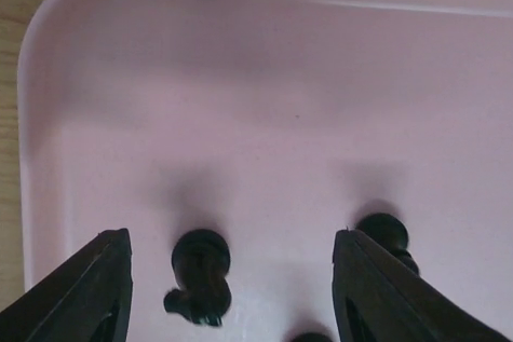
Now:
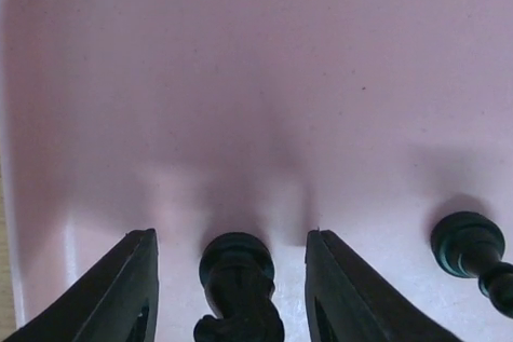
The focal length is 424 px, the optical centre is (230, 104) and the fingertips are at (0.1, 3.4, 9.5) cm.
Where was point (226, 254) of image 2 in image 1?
[192, 244]
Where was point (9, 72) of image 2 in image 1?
[30, 102]
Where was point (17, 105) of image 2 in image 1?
[35, 127]
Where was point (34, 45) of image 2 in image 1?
[49, 83]
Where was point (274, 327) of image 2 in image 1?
[225, 297]
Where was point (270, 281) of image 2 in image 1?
[225, 264]
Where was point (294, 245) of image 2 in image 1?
[246, 238]
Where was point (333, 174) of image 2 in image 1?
[276, 182]
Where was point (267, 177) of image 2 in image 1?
[226, 185]
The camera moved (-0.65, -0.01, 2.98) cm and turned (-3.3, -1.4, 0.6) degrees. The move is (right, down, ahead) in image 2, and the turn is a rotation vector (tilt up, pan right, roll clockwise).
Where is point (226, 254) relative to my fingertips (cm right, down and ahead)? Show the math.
Match in image 1: (192, 244)
Lens distortion: small
Corrected for the turn = (192, 244) rotated by (3.3, 1.4, -0.6) degrees = (204, 217)
Disparity in y = 217 − 254 = -37 px
Pixels from centre = 217 − 104 = 113 px
Depth = (focal length × move down − pixels from centre × move ahead) / disparity = (424 × (-0.01) − 113 × 2.98) / (-37) = (-4.24 − 336.74) / (-37) = -340.98 / (-37) = 9.2 cm
Right of the camera = (x − centre x) × depth / focal length = (226 − 230) × 9.2 / 424 = -0.1 cm
Down from the camera = (y − centre y) × depth / focal length = (254 − 104) × 9.2 / 424 = 3.3 cm
Offset = (right, down, depth) − fingertips = (-0.1, 3.3, 9.2) − (0.1, 3.4, 9.5) = (-0.2, -0.1, -0.3) cm
Would the fingertips close on that exact spot? yes
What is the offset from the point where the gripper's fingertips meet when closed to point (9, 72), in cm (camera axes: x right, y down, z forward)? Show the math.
Match in image 1: (30, 102)
Lens distortion: small
Corrected for the turn = (30, 102) rotated by (3.3, 1.4, -0.6) degrees = (42, 80)
Disparity in x = 42 − 9 = 33 px
Pixels from centre = 42 − 230 = -188 px
Depth = (focal length × move right − pixels from centre × move ahead) / disparity = (424 × (-0.65) − (-188) × 2.98) / 33 = (-275.6 − (-560.24)) / 33 = 284.64 / 33 = 8.6 cm
Right of the camera = (x − centre x) × depth / focal length = (9 − 230) × 8.6 / 424 = -4.5 cm
Down from the camera = (y − centre y) × depth / focal length = (72 − 104) × 8.6 / 424 = -0.6 cm
Offset = (right, down, depth) − fingertips = (-4.5, -0.6, 8.6) − (0.1, 3.4, 9.5) = (-4.6, -4.0, -0.9) cm
Would the fingertips close on that exact spot? no
